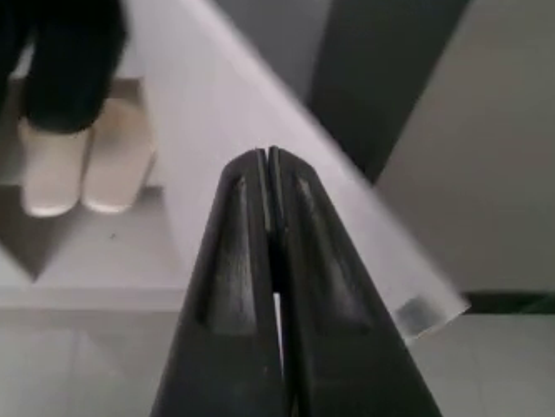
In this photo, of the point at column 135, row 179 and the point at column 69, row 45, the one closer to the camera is the point at column 69, row 45.
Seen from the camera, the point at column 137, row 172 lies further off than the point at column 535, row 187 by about 216 mm.
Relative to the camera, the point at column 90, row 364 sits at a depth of 1041 mm.
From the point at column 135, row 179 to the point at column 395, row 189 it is 372 mm.
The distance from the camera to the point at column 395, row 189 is 518 mm.
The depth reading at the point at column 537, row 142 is 463 mm.
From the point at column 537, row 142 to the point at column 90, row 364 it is 894 mm.
